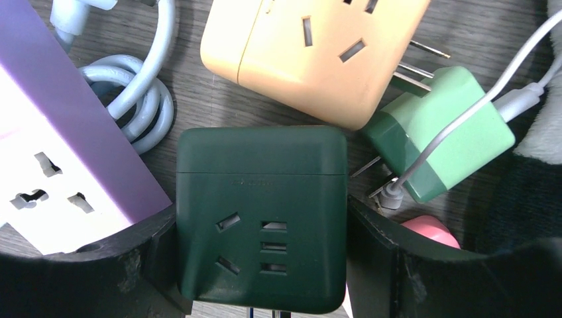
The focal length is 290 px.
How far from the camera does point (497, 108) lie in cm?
11.0

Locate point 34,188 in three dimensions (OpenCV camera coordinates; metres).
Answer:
(-0.095, 0.010, 0.110)

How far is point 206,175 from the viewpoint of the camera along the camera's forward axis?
8.9 cm

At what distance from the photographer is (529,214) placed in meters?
0.105

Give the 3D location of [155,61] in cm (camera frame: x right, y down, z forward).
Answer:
(-5.3, -4.4, 12.4)

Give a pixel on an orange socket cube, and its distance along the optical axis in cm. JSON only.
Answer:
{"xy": [311, 53], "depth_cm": 8.2}

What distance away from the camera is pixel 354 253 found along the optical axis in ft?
0.355

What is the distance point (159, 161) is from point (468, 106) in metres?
0.149

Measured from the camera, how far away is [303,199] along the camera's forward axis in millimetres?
84

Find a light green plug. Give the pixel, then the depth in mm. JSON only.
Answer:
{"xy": [466, 144], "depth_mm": 110}

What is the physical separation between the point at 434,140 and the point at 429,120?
1.4 centimetres

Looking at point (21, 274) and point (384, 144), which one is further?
point (384, 144)

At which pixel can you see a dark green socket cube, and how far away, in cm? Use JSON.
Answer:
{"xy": [262, 218], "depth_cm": 8.6}

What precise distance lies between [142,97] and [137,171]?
0.036m

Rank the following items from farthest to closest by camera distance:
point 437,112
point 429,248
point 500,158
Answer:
point 500,158
point 437,112
point 429,248

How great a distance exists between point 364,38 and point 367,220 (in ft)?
0.195

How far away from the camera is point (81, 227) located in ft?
0.393

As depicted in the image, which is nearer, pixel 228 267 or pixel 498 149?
pixel 228 267

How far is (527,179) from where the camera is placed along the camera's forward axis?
10.7 cm

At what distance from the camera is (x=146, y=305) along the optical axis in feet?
0.249
